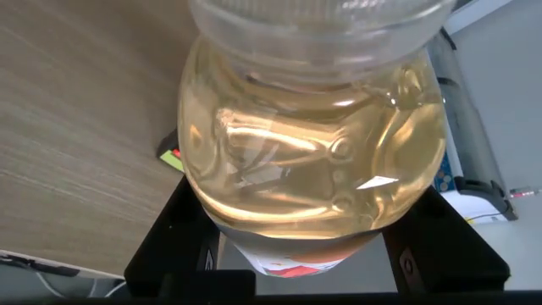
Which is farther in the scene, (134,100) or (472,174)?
(472,174)

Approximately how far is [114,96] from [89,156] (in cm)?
8.9

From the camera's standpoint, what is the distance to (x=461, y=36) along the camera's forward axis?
2.217m

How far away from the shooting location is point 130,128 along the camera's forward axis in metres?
0.366

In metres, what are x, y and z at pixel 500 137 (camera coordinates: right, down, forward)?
(1.357, -0.074, 1.609)

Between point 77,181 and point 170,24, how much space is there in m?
0.294

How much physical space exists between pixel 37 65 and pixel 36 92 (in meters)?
0.034

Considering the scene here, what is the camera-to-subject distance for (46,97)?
0.311 metres

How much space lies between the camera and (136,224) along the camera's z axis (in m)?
0.336

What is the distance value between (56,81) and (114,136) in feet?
0.286

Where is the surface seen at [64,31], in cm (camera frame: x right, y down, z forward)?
(-25.6, -14.9, 34.4)

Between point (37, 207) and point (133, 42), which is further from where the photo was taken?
point (133, 42)

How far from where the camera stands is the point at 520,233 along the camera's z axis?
60.93 inches

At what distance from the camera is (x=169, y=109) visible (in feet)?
1.357

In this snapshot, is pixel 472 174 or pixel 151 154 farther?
pixel 472 174

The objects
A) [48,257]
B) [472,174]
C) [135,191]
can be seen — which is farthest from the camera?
[472,174]

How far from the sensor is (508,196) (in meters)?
1.571

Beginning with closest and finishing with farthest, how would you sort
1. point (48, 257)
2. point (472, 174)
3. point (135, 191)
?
point (48, 257), point (135, 191), point (472, 174)

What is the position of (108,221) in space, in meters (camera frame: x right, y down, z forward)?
(-0.185, 0.082, 0.316)

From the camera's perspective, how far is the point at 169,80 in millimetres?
429

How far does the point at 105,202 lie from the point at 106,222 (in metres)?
0.023

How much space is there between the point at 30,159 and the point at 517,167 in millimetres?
2052

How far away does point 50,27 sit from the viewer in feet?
1.099
